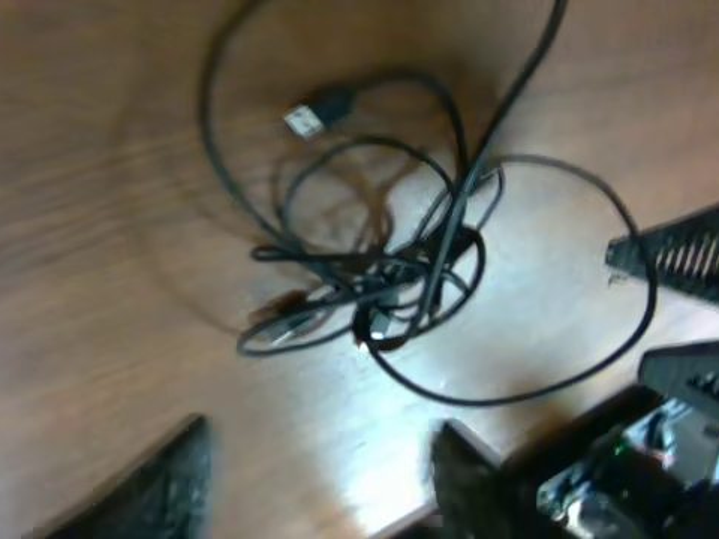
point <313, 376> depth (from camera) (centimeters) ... 29.1
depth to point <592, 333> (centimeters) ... 44.0
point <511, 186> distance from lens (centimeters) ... 31.6
